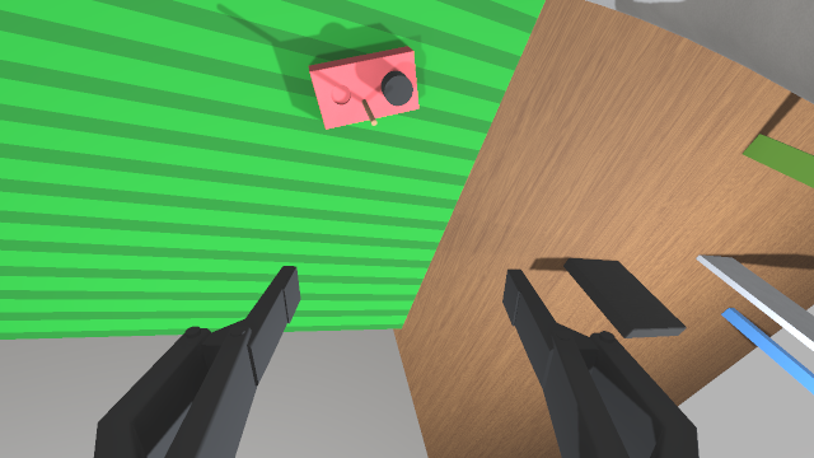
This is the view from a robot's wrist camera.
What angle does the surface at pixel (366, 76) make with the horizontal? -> 0°
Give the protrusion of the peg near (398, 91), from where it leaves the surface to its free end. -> 19 mm
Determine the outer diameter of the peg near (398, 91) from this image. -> 32 mm
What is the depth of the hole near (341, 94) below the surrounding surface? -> 3 mm
